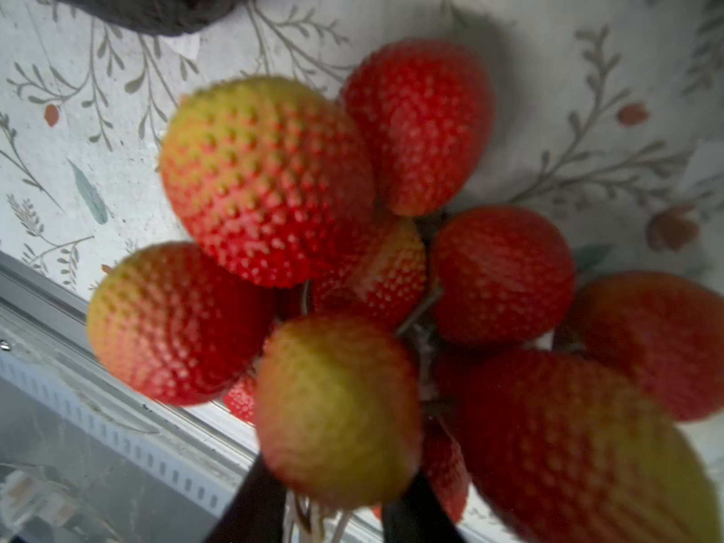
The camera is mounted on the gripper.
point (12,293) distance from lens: 18.5 centimeters.
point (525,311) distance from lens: 7.7 centimeters.
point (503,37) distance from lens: 8.3 centimeters.
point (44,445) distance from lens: 25.7 centimeters.
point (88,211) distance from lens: 13.9 centimeters.
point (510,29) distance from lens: 8.2 centimeters.
